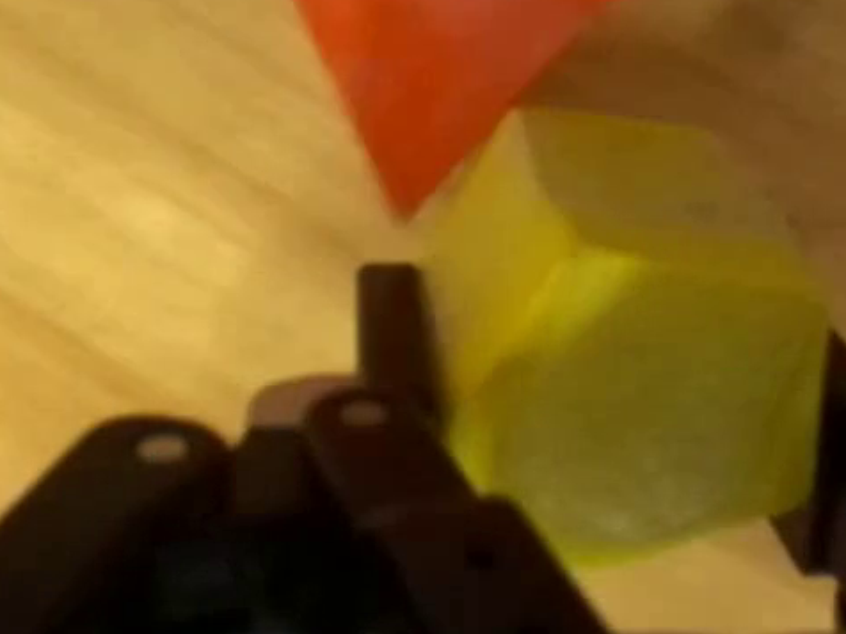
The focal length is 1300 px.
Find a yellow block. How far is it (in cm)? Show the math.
Position in the image: (622, 285)
Edge pixels: (441, 350), (822, 302)
Apparent size = √((822 - 441)² + (350 - 302)²) = 384 px
True size ≈ 3.9 cm
Depth = focal length · true size / apparent size = 1300 · 3.9 / 384 = 13.2 cm
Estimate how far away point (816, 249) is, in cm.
19.8
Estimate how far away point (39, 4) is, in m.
0.212
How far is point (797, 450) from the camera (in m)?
0.133
